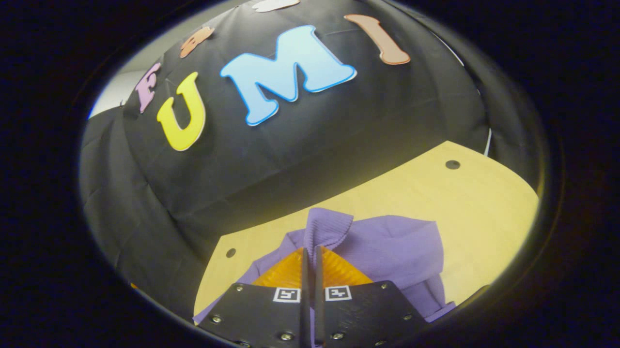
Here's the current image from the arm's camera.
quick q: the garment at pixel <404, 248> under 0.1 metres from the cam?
No.
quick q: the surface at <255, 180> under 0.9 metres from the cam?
Yes.
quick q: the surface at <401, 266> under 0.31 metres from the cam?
Yes.
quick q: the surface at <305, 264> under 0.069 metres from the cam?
No.
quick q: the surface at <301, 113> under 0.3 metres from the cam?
No.
